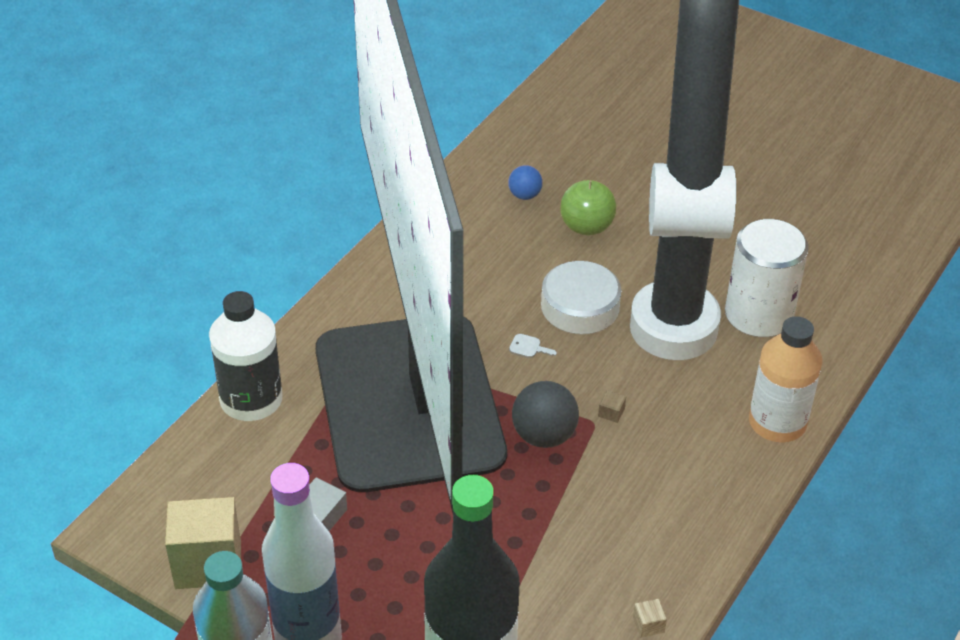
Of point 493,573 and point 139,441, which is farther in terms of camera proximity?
point 139,441

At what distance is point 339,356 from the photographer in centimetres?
168.3

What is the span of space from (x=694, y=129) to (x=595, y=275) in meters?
0.255

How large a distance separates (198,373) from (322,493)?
1.358m

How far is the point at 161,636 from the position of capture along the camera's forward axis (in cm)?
246.5

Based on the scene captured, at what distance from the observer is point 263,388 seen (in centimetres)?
160.7

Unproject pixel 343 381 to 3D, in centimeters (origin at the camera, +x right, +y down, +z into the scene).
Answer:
(-14.1, 6.3, 165.8)

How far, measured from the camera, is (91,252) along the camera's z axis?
10.040 ft

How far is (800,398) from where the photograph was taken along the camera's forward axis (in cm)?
157.5

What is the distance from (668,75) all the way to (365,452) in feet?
2.371

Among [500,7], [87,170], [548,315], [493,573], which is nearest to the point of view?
[493,573]

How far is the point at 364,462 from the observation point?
158.4 centimetres

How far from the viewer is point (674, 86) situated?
1.539 metres

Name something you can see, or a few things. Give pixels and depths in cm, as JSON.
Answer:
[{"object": "monitor", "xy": [431, 293], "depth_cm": 129.7}, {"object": "cube", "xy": [612, 406], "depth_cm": 162.4}]

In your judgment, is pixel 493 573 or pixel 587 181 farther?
pixel 587 181

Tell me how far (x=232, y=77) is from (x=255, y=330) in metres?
1.977

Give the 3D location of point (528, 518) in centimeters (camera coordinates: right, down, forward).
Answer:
(4.7, 19.1, 155.0)

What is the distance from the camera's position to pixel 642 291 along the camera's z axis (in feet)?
5.644
